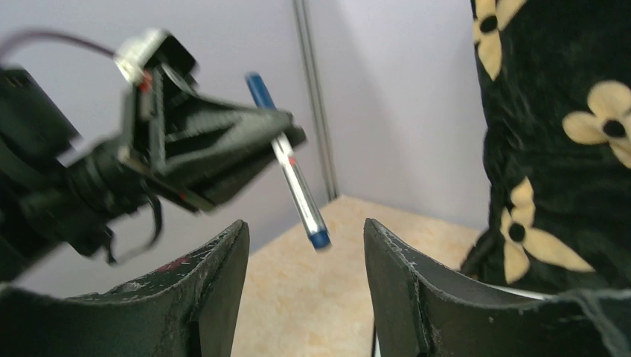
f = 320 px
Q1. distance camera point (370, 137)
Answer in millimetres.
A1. 907 millimetres

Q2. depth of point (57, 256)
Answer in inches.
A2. 23.4 inches

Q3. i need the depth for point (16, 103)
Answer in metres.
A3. 0.212 metres

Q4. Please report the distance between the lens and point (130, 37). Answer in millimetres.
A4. 619 millimetres

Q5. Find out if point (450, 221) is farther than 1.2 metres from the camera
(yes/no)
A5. no

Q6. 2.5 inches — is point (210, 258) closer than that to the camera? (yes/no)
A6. no

